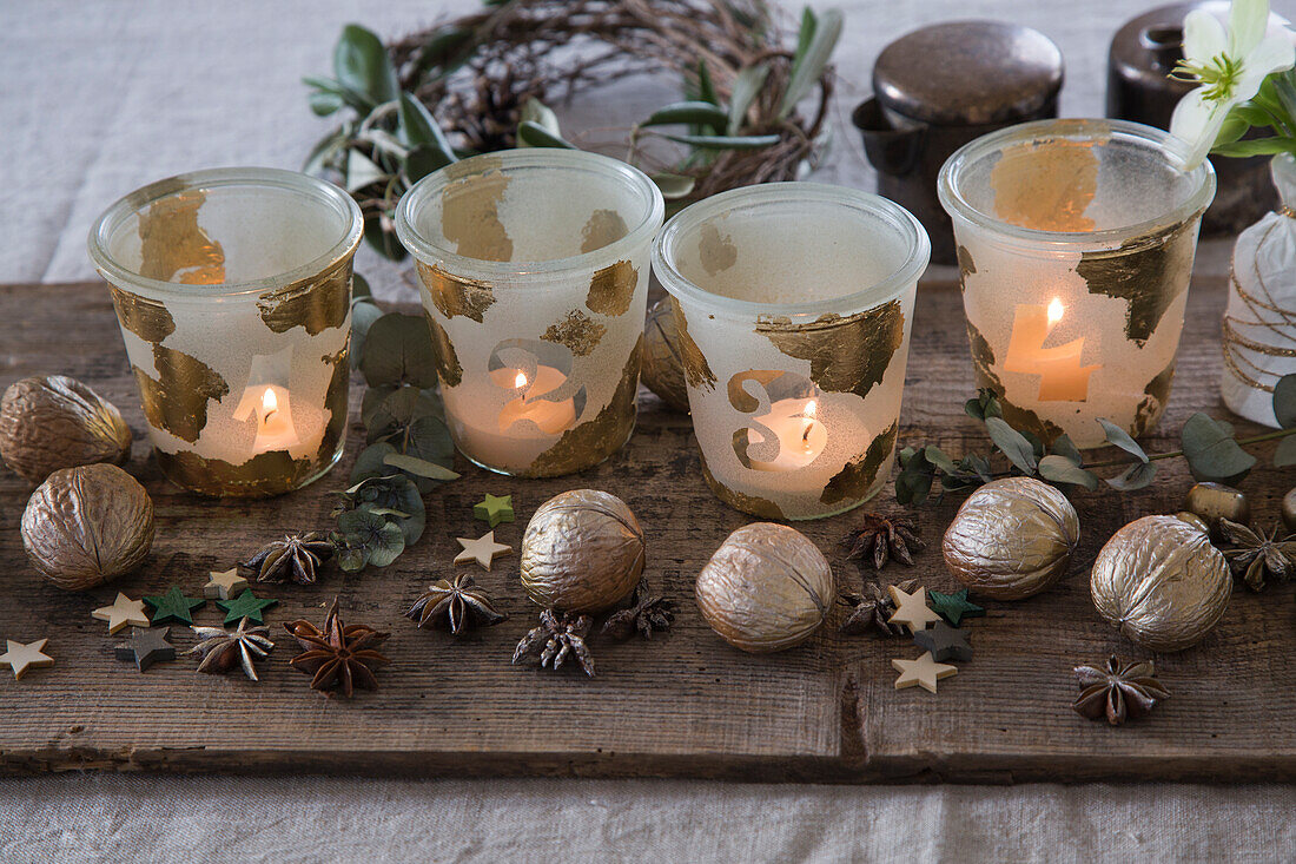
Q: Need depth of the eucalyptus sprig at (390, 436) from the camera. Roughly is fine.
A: 62 cm
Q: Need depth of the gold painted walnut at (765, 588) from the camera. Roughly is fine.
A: 54 cm
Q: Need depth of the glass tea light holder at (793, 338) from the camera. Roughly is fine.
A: 55 cm
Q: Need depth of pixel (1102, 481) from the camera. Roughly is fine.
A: 60 cm
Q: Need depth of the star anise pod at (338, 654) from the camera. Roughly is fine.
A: 54 cm
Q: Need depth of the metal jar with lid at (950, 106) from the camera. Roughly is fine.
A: 71 cm
